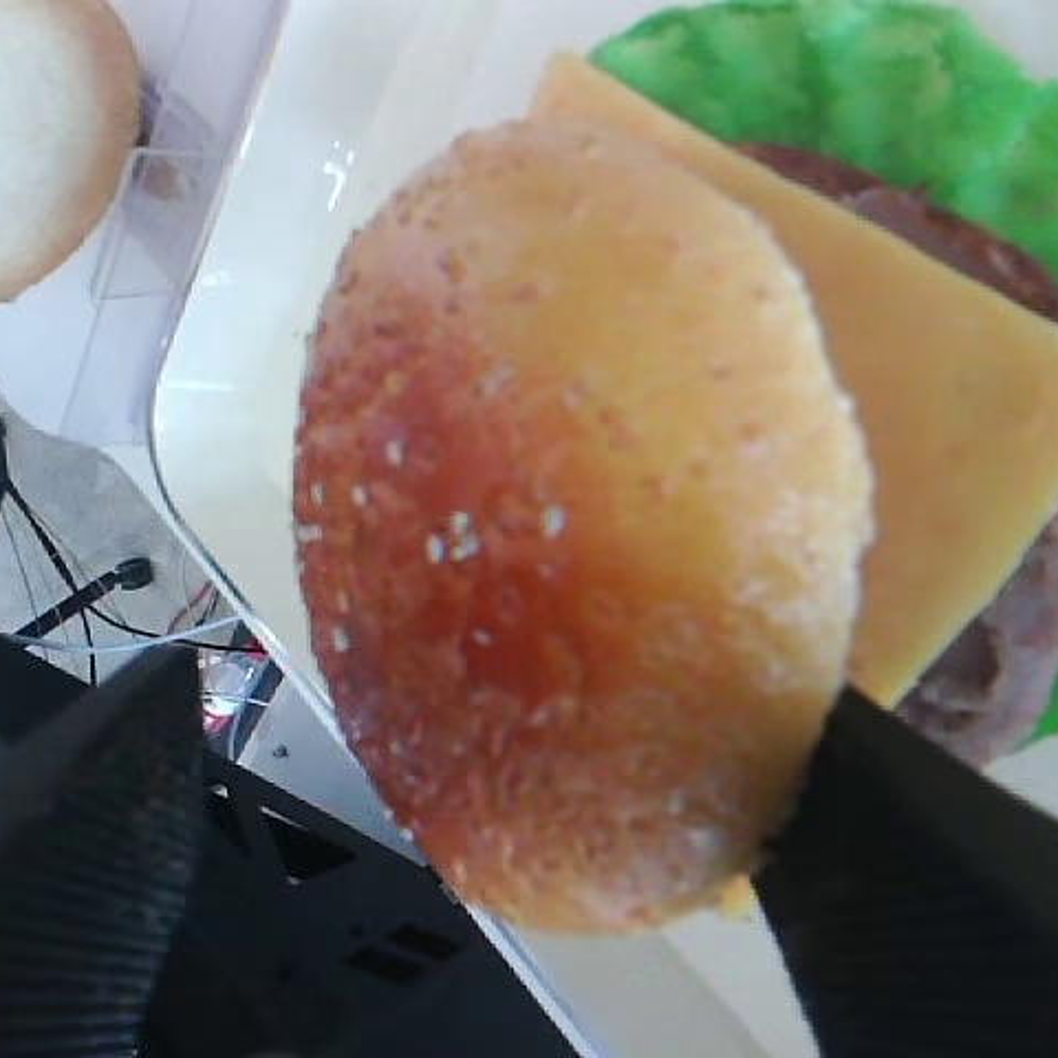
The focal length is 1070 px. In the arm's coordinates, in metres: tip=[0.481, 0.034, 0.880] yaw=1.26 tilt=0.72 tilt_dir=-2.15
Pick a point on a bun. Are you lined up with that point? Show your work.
Bun: pixel (583, 468)
Going straight down, the gripper lands at: (469, 715)
Offset right in the picture ≈ 0.020 m
Offset up in the picture ≈ 0.032 m
Picture right, in the arm's axes = (cos(yaw), sin(yaw)) = (cos(1.26), sin(1.26)) = (0.306, 0.952)
Picture up, in the arm's axes = (-sin(yaw), cos(yaw)) = (-0.952, 0.306)
Move = offset right × picture right + offset up × picture up = 0.020 × (0.306, 0.952) + 0.032 × (-0.952, 0.306) = (-0.024, 0.029) m
Goal = tip + move = (0.481, 0.034) + (-0.024, 0.029) = (0.457, 0.063) m
Distance to move = √((-0.024)² + 0.029²) = 0.038 m
Lined up (within 0.02 m)? 0.038 ≥ 0.02, so no
